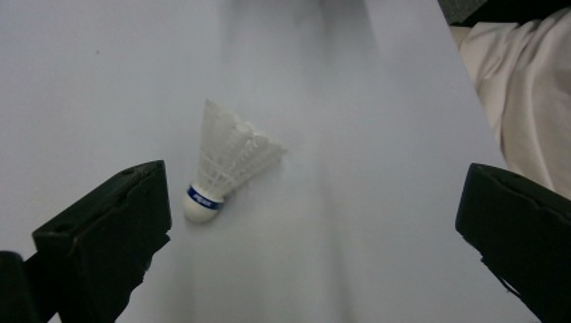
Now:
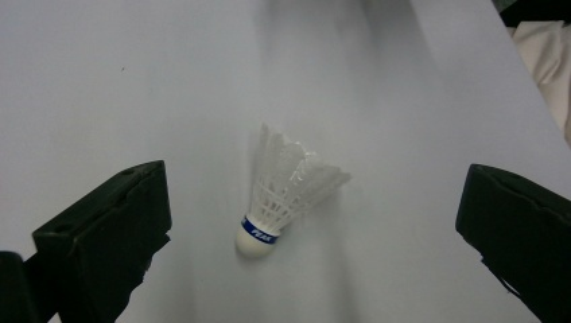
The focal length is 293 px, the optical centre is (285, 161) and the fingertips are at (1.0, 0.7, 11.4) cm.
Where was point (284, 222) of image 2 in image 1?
[226, 190]
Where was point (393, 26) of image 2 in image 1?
[346, 24]
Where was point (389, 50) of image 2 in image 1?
[340, 45]
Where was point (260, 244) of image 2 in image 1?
[202, 208]
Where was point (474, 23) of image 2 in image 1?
[421, 20]
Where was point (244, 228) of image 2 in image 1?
[189, 194]
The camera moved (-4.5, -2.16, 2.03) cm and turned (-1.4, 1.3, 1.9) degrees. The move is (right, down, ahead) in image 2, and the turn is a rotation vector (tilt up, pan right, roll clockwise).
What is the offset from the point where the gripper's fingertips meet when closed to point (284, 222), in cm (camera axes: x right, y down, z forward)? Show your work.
Match in image 1: (226, 190)
Lens distortion: small
Without the rotation = (226, 190) rotated by (1.4, -1.3, -1.9) degrees = (220, 185)
Disparity in x = 220 - 284 = -64 px
Pixels from centre = 220 - 285 = -65 px
Depth = (focal length * move right - pixels from centre * move ahead) / disparity = (293 * (-4.5) - (-65) * 2.03) / (-64) = (-1318.5 - (-131.95)) / (-64) = -1186.55 / (-64) = 18.5 cm
Right of the camera = (x - centre x) * depth / focal length = (284 - 285) * 18.5 / 293 = -0.1 cm
Down from the camera = (y - centre y) * depth / focal length = (222 - 161) * 18.5 / 293 = 3.9 cm
From the fingertips = (right, down, depth) - fingertips = (-0.1, 3.9, 18.5) - (1.0, 0.7, 11.4) = (-1.1, 3.2, 7.1) cm
Would the fingertips close on that exact spot? no
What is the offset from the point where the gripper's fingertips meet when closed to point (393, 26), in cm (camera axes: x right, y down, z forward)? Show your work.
Match in image 1: (346, 24)
Lens distortion: small
Without the rotation = (346, 24) rotated by (1.4, -1.3, -1.9) degrees = (335, 14)
Disparity in x = 335 - 393 = -58 px
Pixels from centre = 335 - 285 = 50 px
Depth = (focal length * move right - pixels from centre * move ahead) / disparity = (293 * (-4.5) - 50 * 2.03) / (-58) = (-1318.5 - 101.5) / (-58) = -1420 / (-58) = 24.5 cm
Right of the camera = (x - centre x) * depth / focal length = (393 - 285) * 24.5 / 293 = 9.0 cm
Down from the camera = (y - centre y) * depth / focal length = (26 - 161) * 24.5 / 293 = -11.3 cm
From the fingertips = (right, down, depth) - fingertips = (9.0, -11.3, 24.5) - (1.0, 0.7, 11.4) = (8.0, -12.0, 13.1) cm
Would the fingertips close on that exact spot? no
